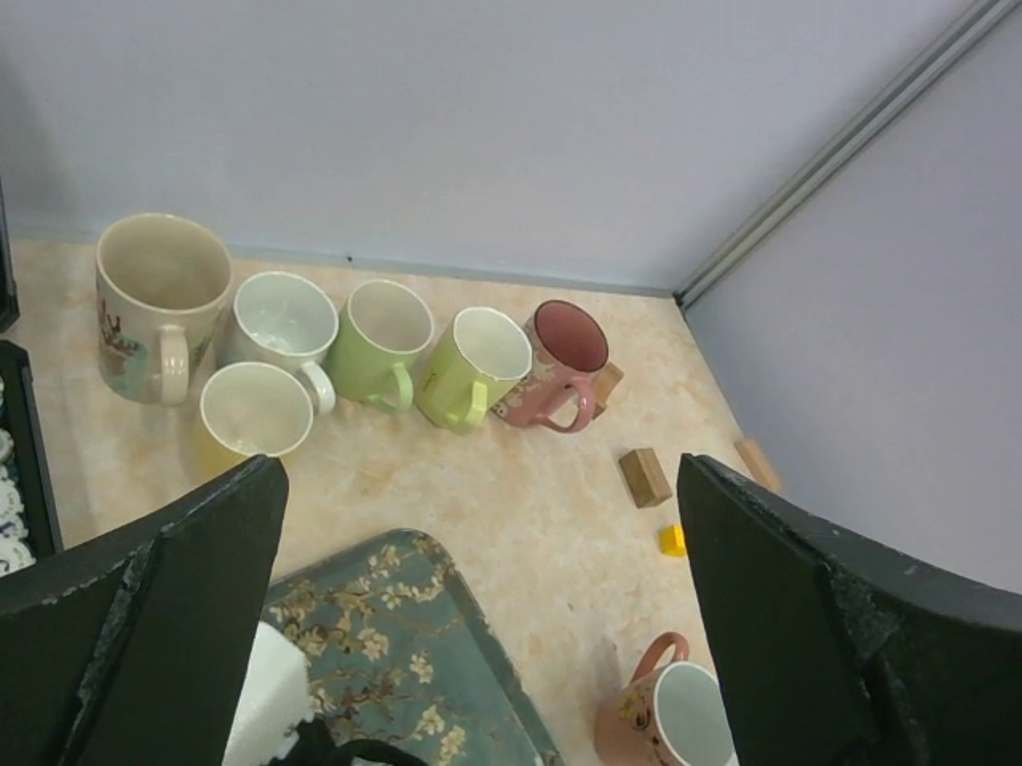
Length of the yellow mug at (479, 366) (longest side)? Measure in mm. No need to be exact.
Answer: 124
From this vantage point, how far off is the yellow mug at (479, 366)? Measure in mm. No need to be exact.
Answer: 657
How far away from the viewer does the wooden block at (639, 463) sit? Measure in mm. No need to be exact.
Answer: 767
